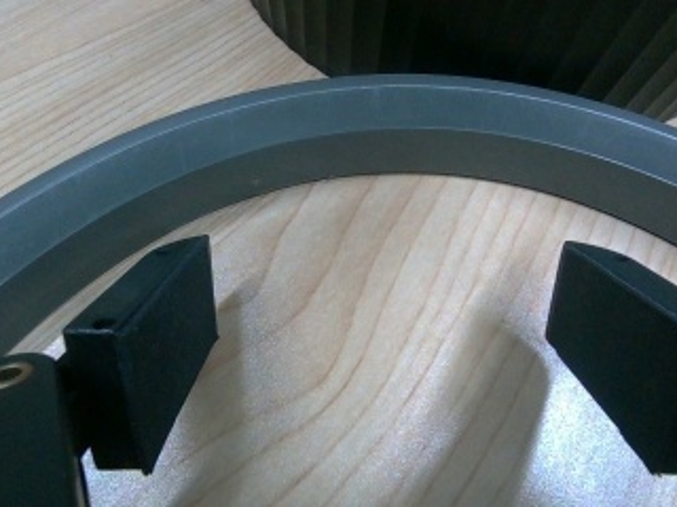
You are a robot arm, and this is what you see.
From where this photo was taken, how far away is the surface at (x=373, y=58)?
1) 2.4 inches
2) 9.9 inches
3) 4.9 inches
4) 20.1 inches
3
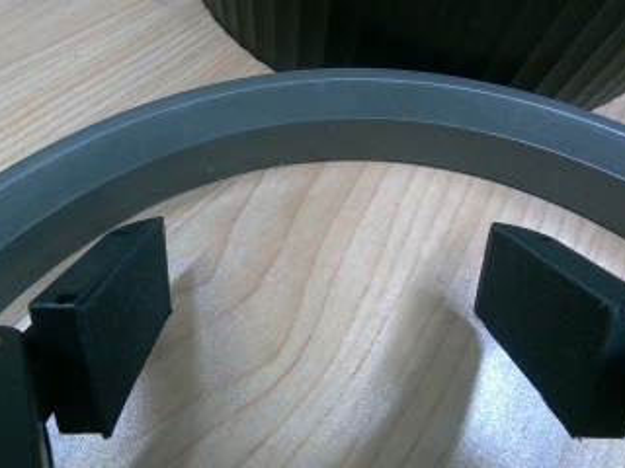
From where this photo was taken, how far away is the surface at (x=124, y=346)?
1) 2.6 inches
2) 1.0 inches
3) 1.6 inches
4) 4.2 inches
1
